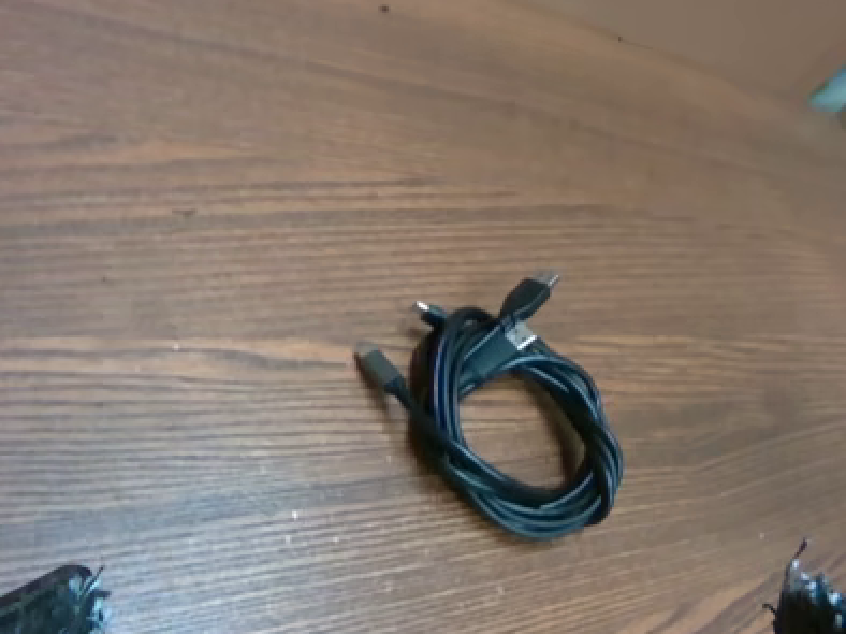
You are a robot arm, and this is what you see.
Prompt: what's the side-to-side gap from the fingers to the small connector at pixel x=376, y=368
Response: left by 1.4 in

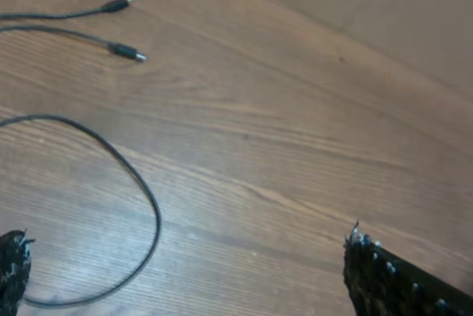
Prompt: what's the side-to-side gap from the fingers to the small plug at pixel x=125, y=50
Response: left by 3.4 in

